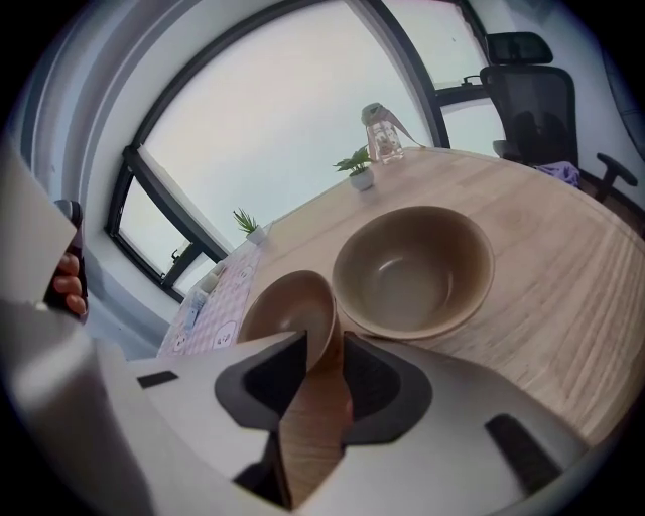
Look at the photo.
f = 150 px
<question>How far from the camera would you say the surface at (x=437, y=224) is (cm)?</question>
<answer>11.3</answer>
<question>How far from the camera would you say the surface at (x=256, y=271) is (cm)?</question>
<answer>35.7</answer>
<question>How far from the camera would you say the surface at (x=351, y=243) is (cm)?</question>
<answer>14.3</answer>
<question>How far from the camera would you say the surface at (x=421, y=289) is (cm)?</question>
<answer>12.0</answer>
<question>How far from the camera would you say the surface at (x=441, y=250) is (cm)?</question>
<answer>11.6</answer>
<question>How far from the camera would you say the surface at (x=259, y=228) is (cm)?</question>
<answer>49.8</answer>
